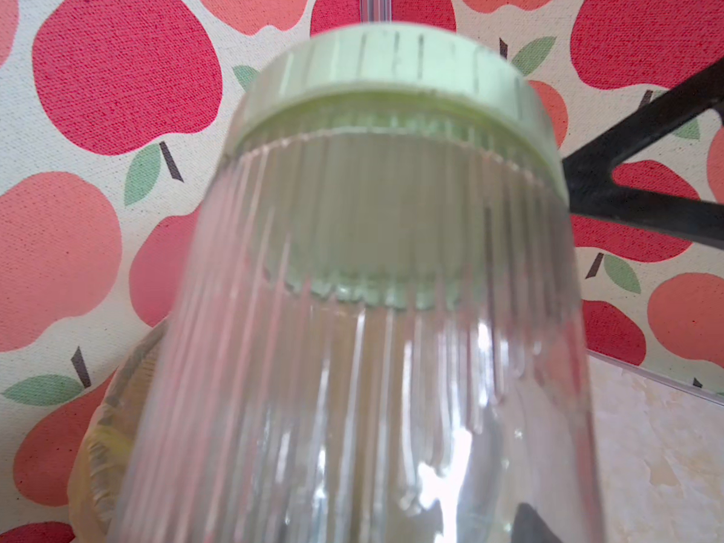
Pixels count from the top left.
(1) Tell which is farther away: the spot at pixel x=611, y=432 or the spot at pixel x=89, y=464. Format: JSON
Solution: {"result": "spot at pixel x=611, y=432"}
(2) The spot at pixel x=187, y=13 is less than 1 meter from camera, true? Format: JSON
Solution: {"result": true}
(3) the depth at the spot at pixel x=94, y=183? In meters, please. Format: JSON
Solution: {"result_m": 0.391}
(4) how far away is the spot at pixel x=427, y=5 from the camera in this shot
In meters, please. Format: JSON
Solution: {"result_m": 0.595}
(5) Estimate depth: the spot at pixel x=558, y=82. In meters, please. Format: JSON
Solution: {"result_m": 0.538}
